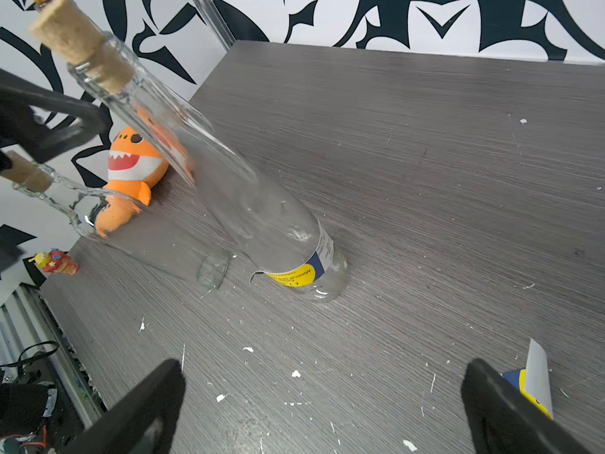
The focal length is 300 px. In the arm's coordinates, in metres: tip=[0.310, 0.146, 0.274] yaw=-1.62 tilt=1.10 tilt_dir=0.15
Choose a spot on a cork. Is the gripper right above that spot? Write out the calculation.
Cork: at (64, 29)
Going straight down, the gripper lands at: (423, 407)
Error right in the picture ≈ -0.088 m
Error up in the picture ≈ 0.111 m
Picture right, in the arm's axes = (cos(yaw), sin(yaw)) = (cos(-1.62), sin(-1.62)) = (-0.049, -0.999)
Picture up, in the arm's axes = (-sin(yaw), cos(yaw)) = (0.999, -0.049)
Move = error right × picture right + error up × picture up = -0.088 × (-0.049, -0.999) + 0.111 × (0.999, -0.049) = (0.115, 0.082) m
New position = tip + move = (0.310, 0.146) + (0.115, 0.082) = (0.425, 0.228) m
Distance to move = √(0.115² + 0.082²) = 0.141 m
Lined up (within 0.02 m)? 0.141 ≥ 0.02, so no
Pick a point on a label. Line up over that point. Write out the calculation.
Label: at (309, 271)
Going straight down, the gripper lands at: (423, 407)
Error right in the picture ≈ -0.079 m
Error up in the picture ≈ 0.100 m
Picture right, in the arm's axes = (cos(yaw), sin(yaw)) = (cos(-1.62), sin(-1.62)) = (-0.049, -0.999)
Picture up, in the arm's axes = (-sin(yaw), cos(yaw)) = (0.999, -0.049)
Move = error right × picture right + error up × picture up = -0.079 × (-0.049, -0.999) + 0.100 × (0.999, -0.049) = (0.104, 0.074) m
New position = tip + move = (0.310, 0.146) + (0.104, 0.074) = (0.414, 0.220) m
Distance to move = √(0.104² + 0.074²) = 0.128 m
Lined up already (within 0.02 m)? 0.128 ≥ 0.02, so no
